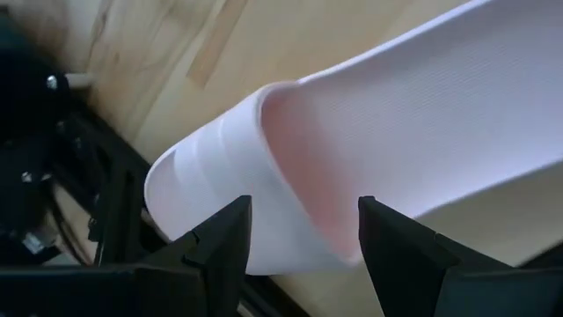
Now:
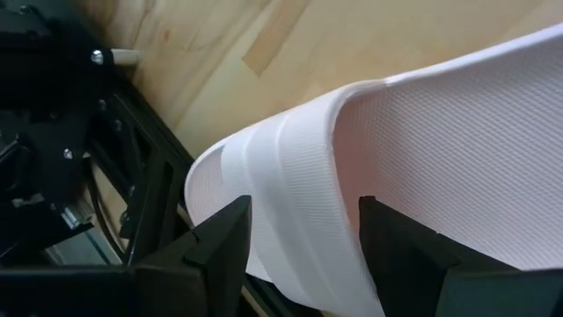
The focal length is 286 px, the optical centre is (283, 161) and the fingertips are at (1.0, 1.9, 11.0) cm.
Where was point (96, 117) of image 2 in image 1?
[56, 139]
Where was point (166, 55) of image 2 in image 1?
[118, 76]
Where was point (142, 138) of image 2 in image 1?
[103, 152]
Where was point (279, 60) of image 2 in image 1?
[217, 73]
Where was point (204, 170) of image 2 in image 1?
[160, 174]
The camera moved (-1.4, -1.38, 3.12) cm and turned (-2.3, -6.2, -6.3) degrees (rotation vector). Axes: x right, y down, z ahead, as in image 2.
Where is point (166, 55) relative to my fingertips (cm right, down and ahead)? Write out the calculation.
In image 1: (118, 76)
Lens distortion: small
Corrected for the turn = (118, 76) rotated by (2.3, 6.2, 6.3) degrees = (165, 53)
Parallax in y = 53 - 55 = -2 px, too small to triangulate
Depth ~ 20.1 cm
Right of the camera = (x - centre x) * depth / focal length = (166 - 283) * 20.1 / 286 = -8.2 cm
Down from the camera = (y - centre y) * depth / focal length = (55 - 161) * 20.1 / 286 = -7.4 cm
From the fingertips = (right, down, depth) - fingertips = (-8.2, -7.4, 20.1) - (1.0, 1.9, 11.0) = (-9.2, -9.3, 9.1) cm
Between the fingers? no
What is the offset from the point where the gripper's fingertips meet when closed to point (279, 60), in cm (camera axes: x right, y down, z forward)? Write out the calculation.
In image 1: (217, 73)
Lens distortion: small
Corrected for the turn = (217, 73) rotated by (2.3, 6.2, 6.3) degrees = (259, 57)
Parallax in x = 259 - 279 = -20 px
Pixels from centre = 259 - 283 = -24 px
Depth = (focal length * move right - pixels from centre * move ahead) / parallax = (286 * (-1.4) - (-24) * 3.12) / (-20) = (-400.4 - (-74.88)) / (-20) = -325.52 / (-20) = 16.3 cm
Right of the camera = (x - centre x) * depth / focal length = (279 - 283) * 16.3 / 286 = -0.2 cm
Down from the camera = (y - centre y) * depth / focal length = (60 - 161) * 16.3 / 286 = -5.8 cm
From the fingertips = (right, down, depth) - fingertips = (-0.2, -5.8, 16.3) - (1.0, 1.9, 11.0) = (-1.2, -7.7, 5.3) cm
Between the fingers? no
